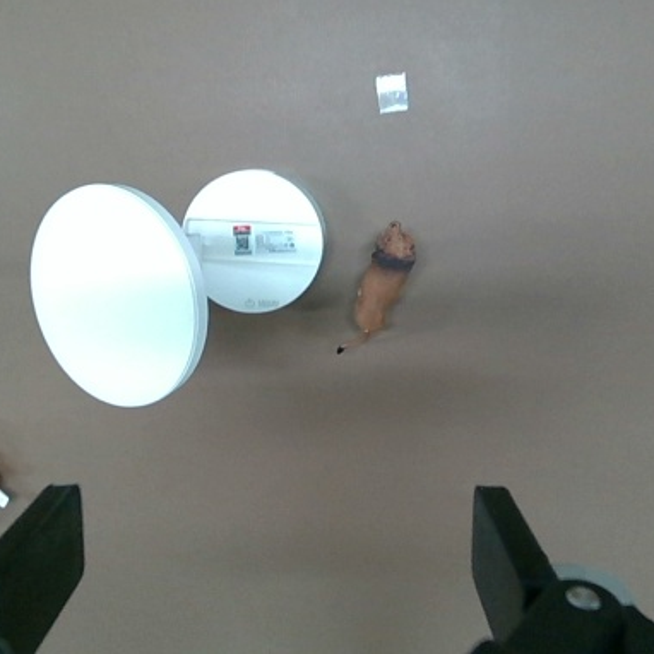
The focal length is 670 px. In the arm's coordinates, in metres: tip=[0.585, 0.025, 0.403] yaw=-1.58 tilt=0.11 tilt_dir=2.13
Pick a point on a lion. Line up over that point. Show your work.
Lion: pixel (380, 288)
Going straight down, the gripper lands at: (355, 252)
Offset right in the picture ~ 0.022 m
Offset up in the picture ~ -0.021 m
Picture right, in the arm's axes = (cos(yaw), sin(yaw)) = (cos(-1.58), sin(-1.58)) = (-0.009, -1.000)
Picture up, in the arm's axes = (-sin(yaw), cos(yaw)) = (1.000, -0.009)
Move = offset right * picture right + offset up * picture up = 0.022 * (-0.009, -1.000) + (-0.021) * (1.000, -0.009) = (-0.021, -0.022) m
Target = tip + move = (0.585, 0.025) + (-0.021, -0.022) = (0.564, 0.003) m
Length of the move = sqrt((-0.021)**2 + (-0.022)**2) = 0.030 m
Already lined up (within 0.02 m)? 0.030 >= 0.02, so no
